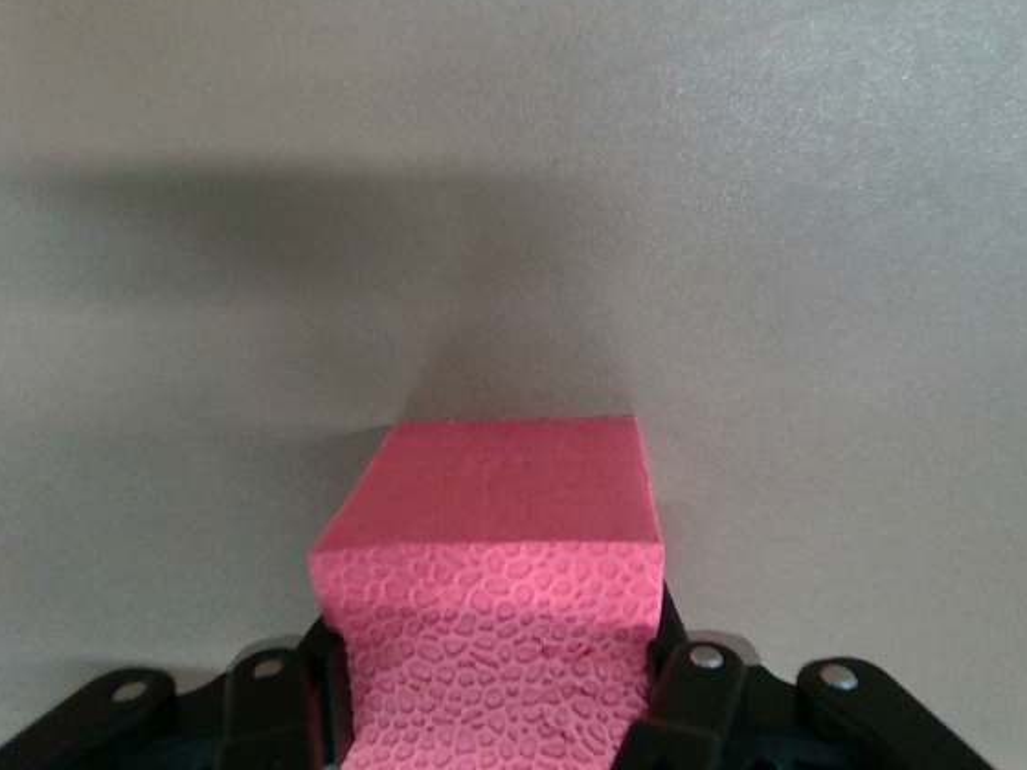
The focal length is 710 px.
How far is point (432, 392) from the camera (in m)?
0.173
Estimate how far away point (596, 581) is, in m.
0.116
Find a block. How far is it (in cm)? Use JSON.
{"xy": [485, 568], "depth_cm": 11.6}
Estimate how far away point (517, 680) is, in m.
0.120
